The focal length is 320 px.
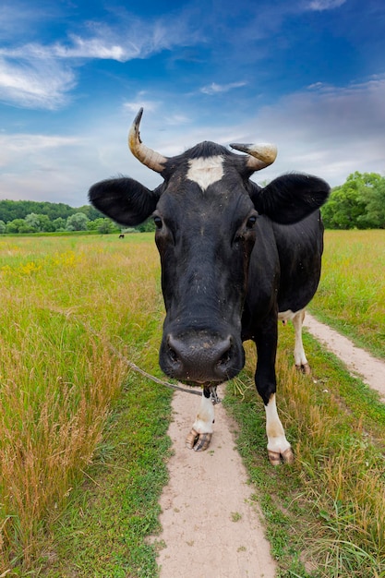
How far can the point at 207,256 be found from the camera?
221 centimetres

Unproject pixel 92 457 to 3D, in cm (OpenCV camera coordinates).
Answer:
(-95, 160, 302)

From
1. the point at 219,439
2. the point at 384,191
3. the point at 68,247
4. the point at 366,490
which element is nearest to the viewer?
the point at 366,490

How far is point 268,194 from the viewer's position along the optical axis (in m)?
3.06

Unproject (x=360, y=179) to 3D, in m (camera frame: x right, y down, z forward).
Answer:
(36.09, -23.50, 68.44)

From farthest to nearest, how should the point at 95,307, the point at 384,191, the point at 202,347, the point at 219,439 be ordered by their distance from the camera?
1. the point at 384,191
2. the point at 95,307
3. the point at 219,439
4. the point at 202,347

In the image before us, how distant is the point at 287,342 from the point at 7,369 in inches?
187

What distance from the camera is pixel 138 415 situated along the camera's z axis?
3.78m

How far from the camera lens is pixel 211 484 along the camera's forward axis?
2867mm

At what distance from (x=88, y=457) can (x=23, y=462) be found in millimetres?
526

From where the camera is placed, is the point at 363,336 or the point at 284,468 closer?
the point at 284,468

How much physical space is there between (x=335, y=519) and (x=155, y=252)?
17.7m

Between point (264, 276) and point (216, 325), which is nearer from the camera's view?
point (216, 325)

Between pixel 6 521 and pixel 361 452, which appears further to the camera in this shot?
pixel 361 452

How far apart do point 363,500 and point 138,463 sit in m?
1.92

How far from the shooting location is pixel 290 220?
3.22m

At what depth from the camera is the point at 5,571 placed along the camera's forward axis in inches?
77.8

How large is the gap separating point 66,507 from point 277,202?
3.19m

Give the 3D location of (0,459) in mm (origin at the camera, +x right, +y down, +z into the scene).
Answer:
(-1442, 1279, 2393)

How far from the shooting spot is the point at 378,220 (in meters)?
55.6

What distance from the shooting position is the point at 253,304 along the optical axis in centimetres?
311

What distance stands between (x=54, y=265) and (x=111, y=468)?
833 cm

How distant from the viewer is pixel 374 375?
191 inches
